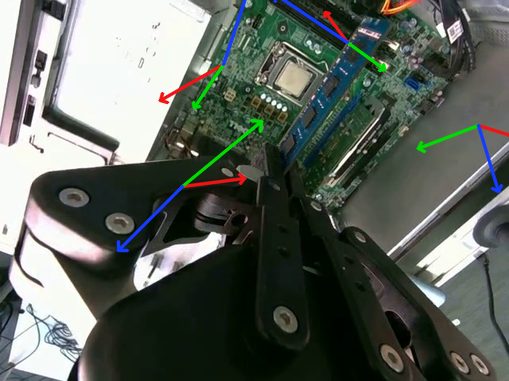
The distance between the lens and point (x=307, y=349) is 3 inches.
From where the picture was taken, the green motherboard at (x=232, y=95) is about 14 inches away.
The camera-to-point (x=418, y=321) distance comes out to 4 inches.
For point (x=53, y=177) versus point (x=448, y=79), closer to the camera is point (x=53, y=177).
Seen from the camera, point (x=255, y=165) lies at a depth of 6 inches.
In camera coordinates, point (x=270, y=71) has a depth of 14 inches.
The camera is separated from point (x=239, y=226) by 4 inches.
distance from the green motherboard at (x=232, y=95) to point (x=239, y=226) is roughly 11 inches
